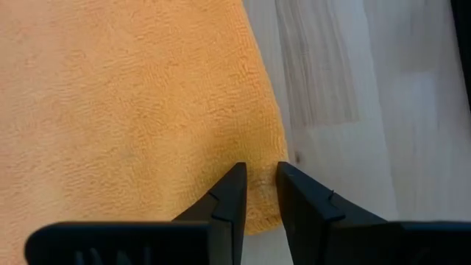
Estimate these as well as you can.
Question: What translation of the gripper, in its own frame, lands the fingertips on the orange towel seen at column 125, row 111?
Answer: left 6.4 cm / up 2.7 cm / forward 1.3 cm

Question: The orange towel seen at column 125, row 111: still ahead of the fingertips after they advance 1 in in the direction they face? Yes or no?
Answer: no

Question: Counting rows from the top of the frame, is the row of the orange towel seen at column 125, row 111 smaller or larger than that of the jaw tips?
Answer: smaller

